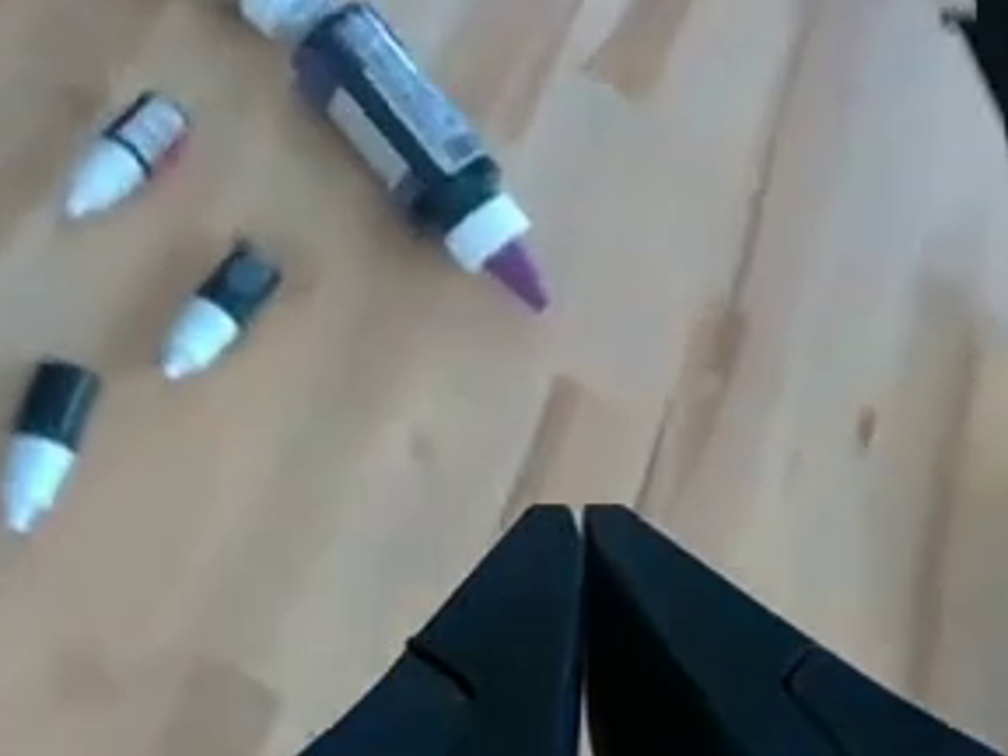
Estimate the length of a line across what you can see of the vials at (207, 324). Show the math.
Actual size ≈ 4.8 cm
Opposite edges: (166, 373), (267, 257)
Size in the image = √((267 − 166)² + (373 − 257)²) = 154 px
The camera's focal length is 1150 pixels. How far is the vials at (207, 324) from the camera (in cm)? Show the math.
Distance from the camera = focal length × actual size / size in the image = 1150 × 4.8 / 154 = 35.8 cm
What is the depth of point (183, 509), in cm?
34.0
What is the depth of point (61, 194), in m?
0.358
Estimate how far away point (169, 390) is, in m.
0.351
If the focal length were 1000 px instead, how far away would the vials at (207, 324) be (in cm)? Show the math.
Distance from the camera = focal length × actual size / size in the image = 1000 × 4.8 / 154 = 31.2 cm
